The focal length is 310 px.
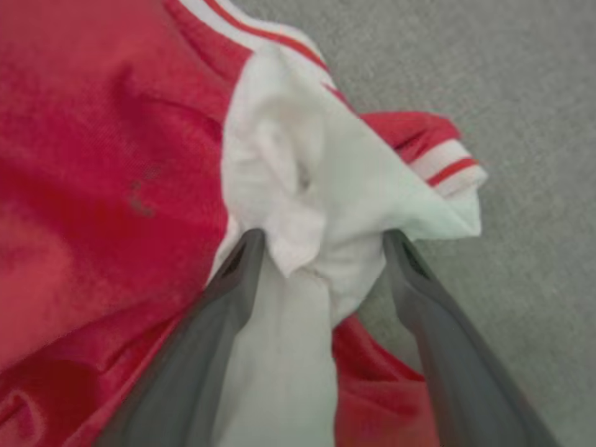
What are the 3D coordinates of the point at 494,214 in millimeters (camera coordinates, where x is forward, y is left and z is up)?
(111, -76, 4)

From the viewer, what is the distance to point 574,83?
4.37 inches

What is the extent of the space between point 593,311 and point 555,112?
0.09m

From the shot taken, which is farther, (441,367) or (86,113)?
(86,113)

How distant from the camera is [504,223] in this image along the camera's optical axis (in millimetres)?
111

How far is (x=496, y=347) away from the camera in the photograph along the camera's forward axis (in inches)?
4.48

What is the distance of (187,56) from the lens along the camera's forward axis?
101 mm

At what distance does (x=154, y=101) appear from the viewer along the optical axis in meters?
0.10

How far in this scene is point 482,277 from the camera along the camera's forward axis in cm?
11.2

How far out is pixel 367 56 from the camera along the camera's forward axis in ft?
0.35

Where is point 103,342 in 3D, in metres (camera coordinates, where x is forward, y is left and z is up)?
(0.103, 0.064, -0.039)

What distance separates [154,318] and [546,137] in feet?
0.53

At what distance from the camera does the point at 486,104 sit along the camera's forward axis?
0.11 meters

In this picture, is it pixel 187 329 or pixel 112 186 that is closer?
pixel 187 329

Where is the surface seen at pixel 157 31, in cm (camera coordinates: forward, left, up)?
(10.0, 4.6, 6.4)

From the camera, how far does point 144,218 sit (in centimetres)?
10.5

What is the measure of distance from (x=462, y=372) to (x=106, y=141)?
0.397 feet

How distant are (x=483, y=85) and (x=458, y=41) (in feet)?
0.06

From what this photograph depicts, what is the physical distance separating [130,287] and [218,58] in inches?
3.22

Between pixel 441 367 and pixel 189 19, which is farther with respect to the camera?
pixel 189 19

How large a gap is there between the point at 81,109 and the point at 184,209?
4.6 cm
